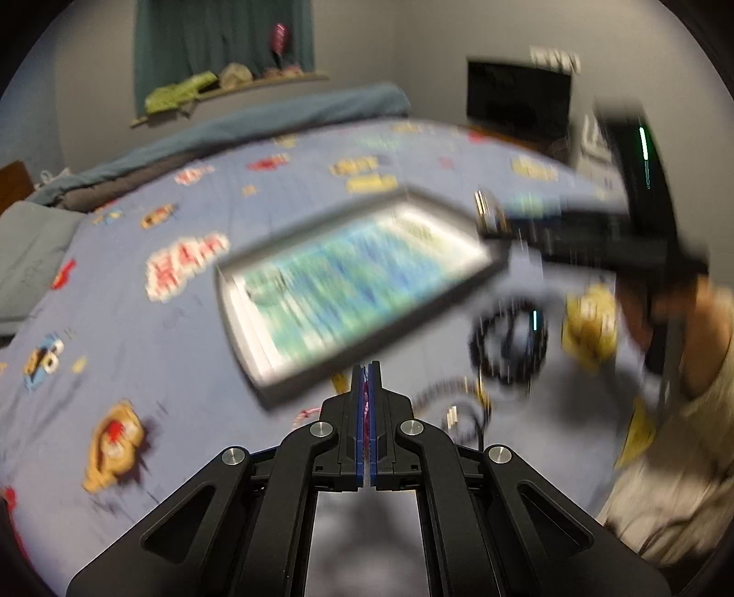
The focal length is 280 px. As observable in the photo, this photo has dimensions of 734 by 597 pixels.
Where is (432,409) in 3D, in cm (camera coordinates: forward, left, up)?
(19.6, -4.9, -7.9)

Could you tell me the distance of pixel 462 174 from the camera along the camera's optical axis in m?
0.54

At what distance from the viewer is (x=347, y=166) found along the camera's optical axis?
607 millimetres

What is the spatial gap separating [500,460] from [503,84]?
1825mm

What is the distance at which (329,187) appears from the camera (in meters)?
0.51

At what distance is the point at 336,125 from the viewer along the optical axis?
41.72 inches

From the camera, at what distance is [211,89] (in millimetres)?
1449

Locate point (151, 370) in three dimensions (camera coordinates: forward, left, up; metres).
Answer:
(0.226, 0.225, -0.069)

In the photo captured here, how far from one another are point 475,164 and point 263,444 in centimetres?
70.1

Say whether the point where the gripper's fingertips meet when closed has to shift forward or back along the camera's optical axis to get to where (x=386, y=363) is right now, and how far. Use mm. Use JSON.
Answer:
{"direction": "forward", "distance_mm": 94}

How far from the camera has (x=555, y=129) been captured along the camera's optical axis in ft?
3.31

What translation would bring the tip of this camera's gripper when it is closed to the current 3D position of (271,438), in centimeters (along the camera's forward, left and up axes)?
(5.1, 7.0, -6.4)

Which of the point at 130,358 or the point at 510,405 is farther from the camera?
the point at 130,358

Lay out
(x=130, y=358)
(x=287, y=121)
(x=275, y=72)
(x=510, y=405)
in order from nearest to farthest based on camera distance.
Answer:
(x=510, y=405) → (x=130, y=358) → (x=287, y=121) → (x=275, y=72)

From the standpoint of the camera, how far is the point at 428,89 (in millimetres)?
1723

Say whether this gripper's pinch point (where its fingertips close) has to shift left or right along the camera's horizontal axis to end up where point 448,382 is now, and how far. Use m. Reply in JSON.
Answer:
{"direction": "right", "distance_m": 0.064}

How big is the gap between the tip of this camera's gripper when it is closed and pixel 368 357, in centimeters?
9.9

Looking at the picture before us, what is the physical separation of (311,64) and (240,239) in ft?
7.38

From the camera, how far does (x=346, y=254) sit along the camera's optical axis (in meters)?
0.34

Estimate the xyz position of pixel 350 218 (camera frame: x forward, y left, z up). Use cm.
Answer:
(37.2, 2.2, 11.6)

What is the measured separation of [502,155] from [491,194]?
36.1 cm

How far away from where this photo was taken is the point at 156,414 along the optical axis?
192 millimetres

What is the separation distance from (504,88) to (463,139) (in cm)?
86.4

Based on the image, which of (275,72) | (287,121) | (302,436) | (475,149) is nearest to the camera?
(302,436)

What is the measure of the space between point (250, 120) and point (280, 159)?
455 mm

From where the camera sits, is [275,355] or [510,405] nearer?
[510,405]
